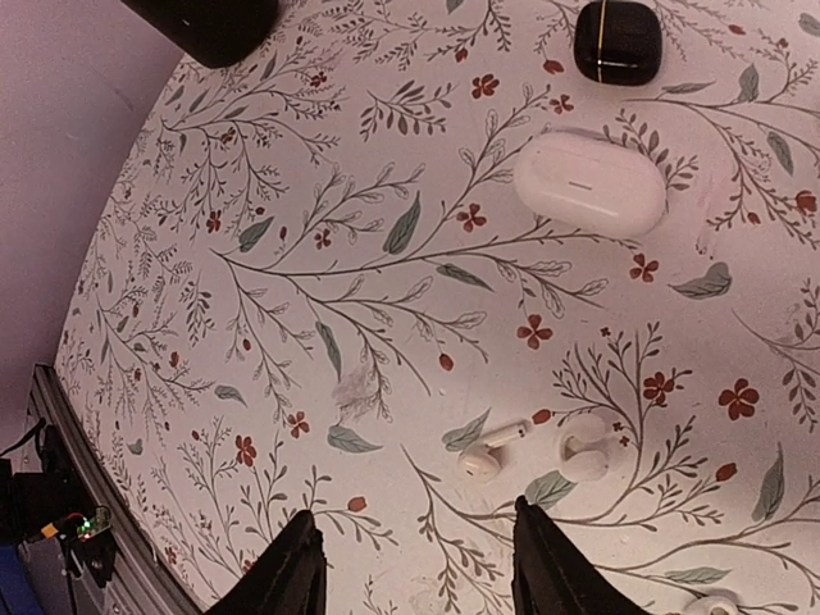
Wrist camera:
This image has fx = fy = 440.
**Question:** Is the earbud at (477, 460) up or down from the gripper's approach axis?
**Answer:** down

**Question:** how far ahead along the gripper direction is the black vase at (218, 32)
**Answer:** about 30.7 cm

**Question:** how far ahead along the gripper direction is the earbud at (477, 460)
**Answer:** about 6.1 cm

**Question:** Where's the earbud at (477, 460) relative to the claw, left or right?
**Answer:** right

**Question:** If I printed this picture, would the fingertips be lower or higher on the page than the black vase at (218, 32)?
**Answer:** lower

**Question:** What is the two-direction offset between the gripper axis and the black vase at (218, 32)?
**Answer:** left 16.5 cm, up 17.1 cm

